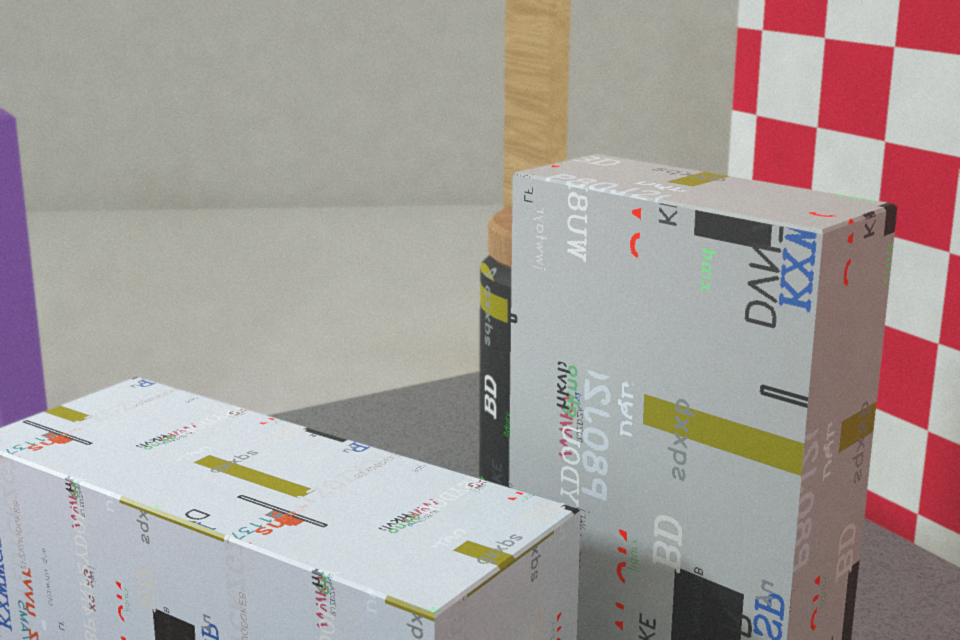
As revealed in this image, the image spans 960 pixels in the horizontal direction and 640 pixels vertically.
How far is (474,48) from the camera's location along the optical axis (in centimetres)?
377.3

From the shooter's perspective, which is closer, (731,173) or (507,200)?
(731,173)

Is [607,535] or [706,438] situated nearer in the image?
[706,438]

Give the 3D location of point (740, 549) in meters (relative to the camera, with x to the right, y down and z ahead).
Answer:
(0.066, 0.058, 0.327)

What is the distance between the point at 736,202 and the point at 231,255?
313.1 centimetres

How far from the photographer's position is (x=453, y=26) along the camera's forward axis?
3.748 metres

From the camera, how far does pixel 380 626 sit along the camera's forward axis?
29.6 centimetres

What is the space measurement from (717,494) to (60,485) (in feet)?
0.581

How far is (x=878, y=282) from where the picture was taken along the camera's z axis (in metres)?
0.318

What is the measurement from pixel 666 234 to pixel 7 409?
1.603m

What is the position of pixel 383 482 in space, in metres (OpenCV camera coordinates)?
(-0.026, 0.044, 0.349)

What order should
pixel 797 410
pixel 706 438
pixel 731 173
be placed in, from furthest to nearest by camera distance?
pixel 731 173
pixel 706 438
pixel 797 410

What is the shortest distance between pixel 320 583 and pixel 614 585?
3.72 inches

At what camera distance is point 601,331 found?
34.2 cm

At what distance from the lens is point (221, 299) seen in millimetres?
2999

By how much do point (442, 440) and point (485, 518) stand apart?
0.272 m

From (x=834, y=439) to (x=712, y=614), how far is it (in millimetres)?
58

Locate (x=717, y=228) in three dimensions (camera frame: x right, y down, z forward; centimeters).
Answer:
(5.7, -2.2, 31.0)

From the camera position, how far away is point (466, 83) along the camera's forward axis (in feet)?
12.475

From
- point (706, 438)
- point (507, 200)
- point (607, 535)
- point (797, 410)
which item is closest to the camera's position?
point (797, 410)

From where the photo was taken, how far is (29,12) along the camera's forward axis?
11.937 feet

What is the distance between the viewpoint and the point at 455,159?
3.871 metres
